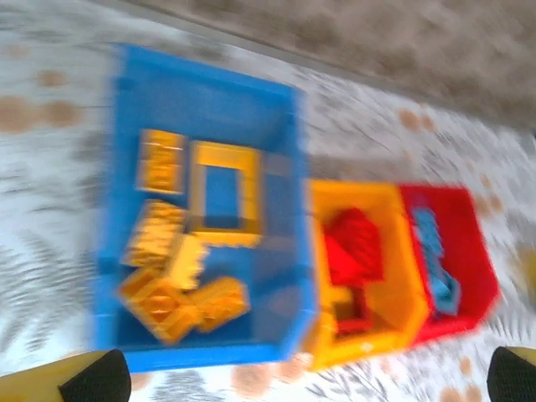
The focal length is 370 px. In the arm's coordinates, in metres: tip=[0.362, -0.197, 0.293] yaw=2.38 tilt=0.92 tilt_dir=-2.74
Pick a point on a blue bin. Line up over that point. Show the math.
Blue bin: at (167, 93)
Going straight down, the gripper lands at: (168, 372)
Gap right in the picture ≈ -0.032 m
Gap up in the picture ≈ 0.222 m
Picture right, in the arm's axes = (cos(yaw), sin(yaw)) = (cos(2.38), sin(2.38)) = (-0.724, 0.690)
Picture up, in the arm's axes = (-sin(yaw), cos(yaw)) = (-0.690, -0.724)
Move = gap right × picture right + gap up × picture up = -0.032 × (-0.724, 0.690) + 0.222 × (-0.690, -0.724) = (-0.130, -0.183) m
Target = tip + move = (0.362, -0.197) + (-0.130, -0.183) = (0.232, -0.380) m
Distance to move = √((-0.130)² + (-0.183)²) = 0.224 m
Already lined up (within 0.02 m)? 0.224 ≥ 0.02, so no
